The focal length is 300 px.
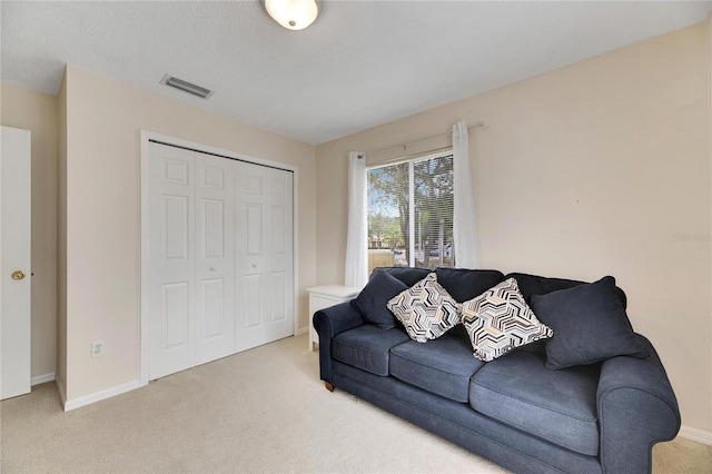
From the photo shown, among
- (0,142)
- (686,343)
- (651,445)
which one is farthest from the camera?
(0,142)

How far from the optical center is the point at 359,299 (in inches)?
99.8

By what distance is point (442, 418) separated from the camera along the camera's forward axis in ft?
5.64

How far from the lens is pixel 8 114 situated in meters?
2.36

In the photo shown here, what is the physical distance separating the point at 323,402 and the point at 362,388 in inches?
12.7

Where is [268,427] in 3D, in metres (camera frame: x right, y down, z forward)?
(-0.55, 1.21, 1.90)

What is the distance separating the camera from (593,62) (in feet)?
6.90

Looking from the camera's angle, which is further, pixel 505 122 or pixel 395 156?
pixel 395 156

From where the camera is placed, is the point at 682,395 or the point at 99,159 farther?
the point at 99,159

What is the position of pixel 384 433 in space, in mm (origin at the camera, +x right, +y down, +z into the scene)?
(175, 1211, 1854)

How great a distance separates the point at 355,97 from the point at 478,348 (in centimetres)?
224

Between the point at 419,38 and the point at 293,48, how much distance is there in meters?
0.83

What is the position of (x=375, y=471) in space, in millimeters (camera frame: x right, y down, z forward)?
(101, 1209, 1553)

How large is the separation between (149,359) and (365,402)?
1.84m

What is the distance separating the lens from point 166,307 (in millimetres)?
2656

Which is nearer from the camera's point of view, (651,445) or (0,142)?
(651,445)

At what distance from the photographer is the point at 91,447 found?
1731mm

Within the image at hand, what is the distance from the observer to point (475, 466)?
158cm

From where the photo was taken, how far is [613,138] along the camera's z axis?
204cm

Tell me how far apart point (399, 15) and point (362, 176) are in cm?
183

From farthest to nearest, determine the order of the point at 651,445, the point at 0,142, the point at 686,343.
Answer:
the point at 0,142, the point at 686,343, the point at 651,445

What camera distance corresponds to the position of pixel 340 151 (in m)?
3.72

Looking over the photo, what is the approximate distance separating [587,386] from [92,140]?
3.52m
